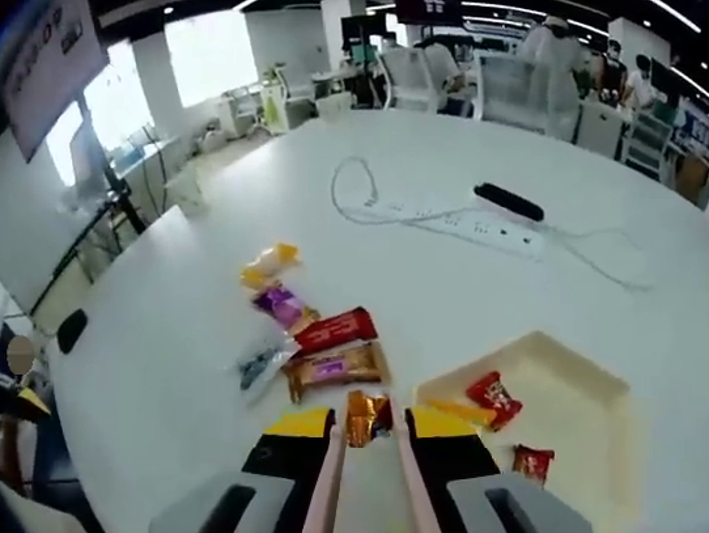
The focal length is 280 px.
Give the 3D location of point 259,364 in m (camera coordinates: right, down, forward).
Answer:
(-0.088, 0.088, 0.233)

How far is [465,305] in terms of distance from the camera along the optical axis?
0.263 meters

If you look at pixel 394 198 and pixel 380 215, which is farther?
pixel 394 198

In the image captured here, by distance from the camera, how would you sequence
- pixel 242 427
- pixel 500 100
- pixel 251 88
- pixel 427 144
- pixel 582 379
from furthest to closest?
1. pixel 251 88
2. pixel 500 100
3. pixel 427 144
4. pixel 242 427
5. pixel 582 379

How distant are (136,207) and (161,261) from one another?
5.888ft

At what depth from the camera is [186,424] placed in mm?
204

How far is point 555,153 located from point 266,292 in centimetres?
72.0

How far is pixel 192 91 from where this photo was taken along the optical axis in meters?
3.296

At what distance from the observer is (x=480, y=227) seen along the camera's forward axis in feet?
1.136

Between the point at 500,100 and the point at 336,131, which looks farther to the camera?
the point at 500,100

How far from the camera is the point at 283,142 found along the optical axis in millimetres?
745

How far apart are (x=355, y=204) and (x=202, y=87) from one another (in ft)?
15.993

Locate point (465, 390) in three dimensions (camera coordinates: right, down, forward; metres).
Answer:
(0.086, 0.097, 0.189)

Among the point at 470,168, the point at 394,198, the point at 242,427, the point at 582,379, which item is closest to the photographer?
the point at 582,379

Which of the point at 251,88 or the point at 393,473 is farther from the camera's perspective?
the point at 251,88

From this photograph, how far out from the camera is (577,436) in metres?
0.137

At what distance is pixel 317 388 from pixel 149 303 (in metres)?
0.309

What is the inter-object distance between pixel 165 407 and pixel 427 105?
2.001 meters

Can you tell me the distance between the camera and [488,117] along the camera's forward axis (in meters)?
1.277

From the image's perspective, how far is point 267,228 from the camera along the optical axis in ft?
1.360

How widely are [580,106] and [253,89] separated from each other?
162.44 inches

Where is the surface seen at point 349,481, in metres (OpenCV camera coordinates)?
(-0.006, 0.160, 0.163)

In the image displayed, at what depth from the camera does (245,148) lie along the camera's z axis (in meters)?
3.342
